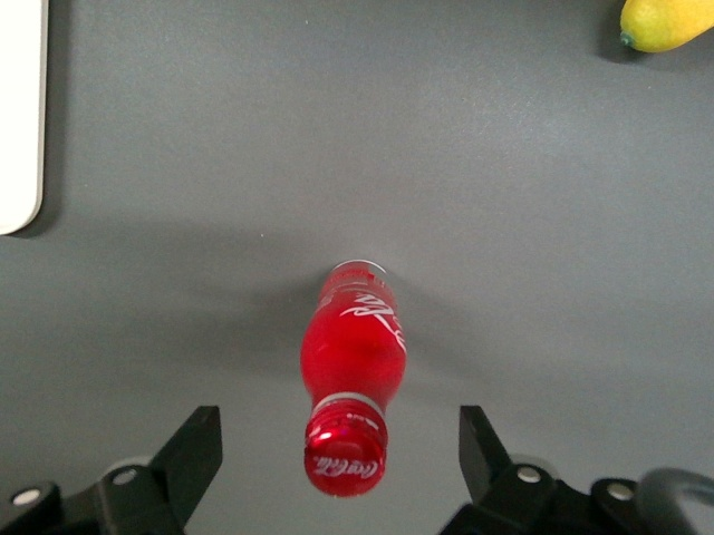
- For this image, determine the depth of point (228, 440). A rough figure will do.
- 34 cm
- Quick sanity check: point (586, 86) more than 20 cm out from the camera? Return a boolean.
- true
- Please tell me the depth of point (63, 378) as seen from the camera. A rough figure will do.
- 33 cm
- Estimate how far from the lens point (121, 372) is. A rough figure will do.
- 33 cm
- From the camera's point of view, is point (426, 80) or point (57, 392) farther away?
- point (57, 392)
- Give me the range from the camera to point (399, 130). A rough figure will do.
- 29 cm
